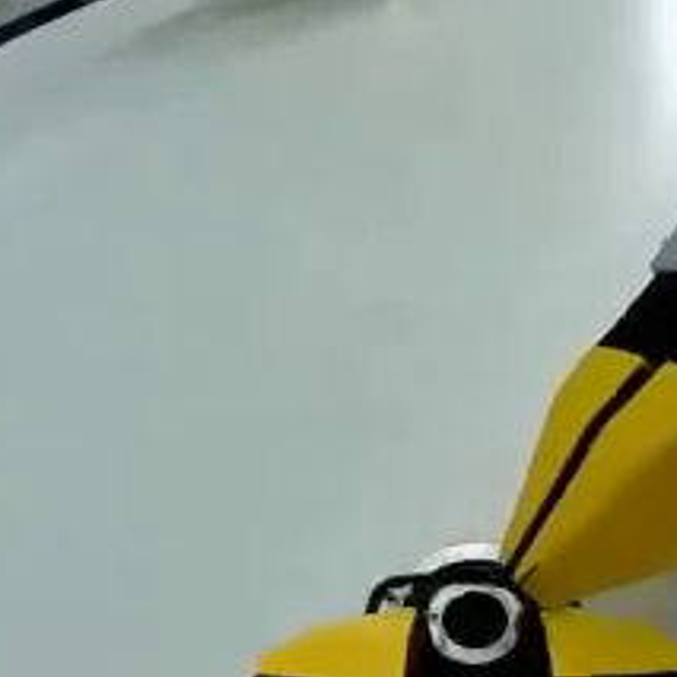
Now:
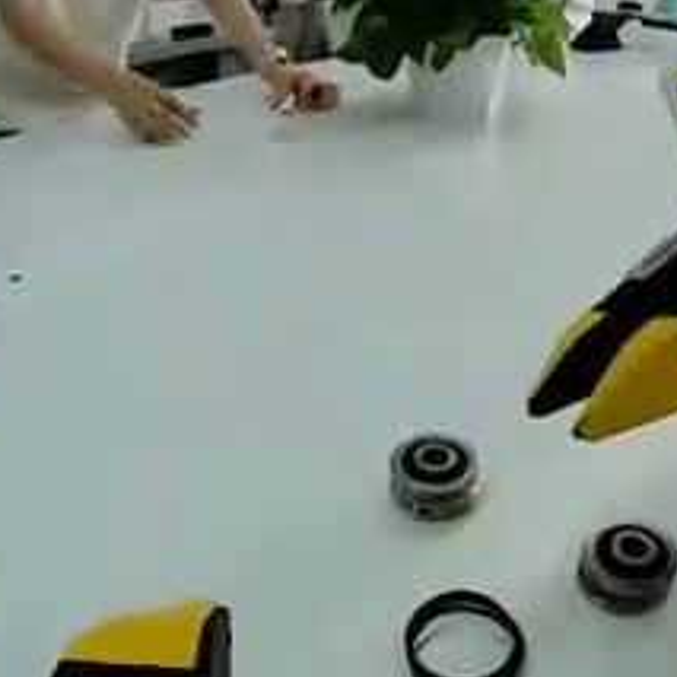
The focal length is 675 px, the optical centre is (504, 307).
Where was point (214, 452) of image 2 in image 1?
[34, 641]
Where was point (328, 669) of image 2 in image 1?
out of view
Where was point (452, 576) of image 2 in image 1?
out of view
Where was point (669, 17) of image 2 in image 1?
out of view
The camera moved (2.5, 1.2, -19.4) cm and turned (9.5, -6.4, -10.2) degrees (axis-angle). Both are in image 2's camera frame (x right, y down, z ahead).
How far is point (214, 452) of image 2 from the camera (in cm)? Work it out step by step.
In image 1: (34, 641)
Lens distortion: too large to triangulate
Depth by eye ≈ 32.4 cm
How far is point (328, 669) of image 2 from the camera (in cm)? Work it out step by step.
In image 1: out of view, so can't triangulate
Depth by eye ≈ 22.6 cm
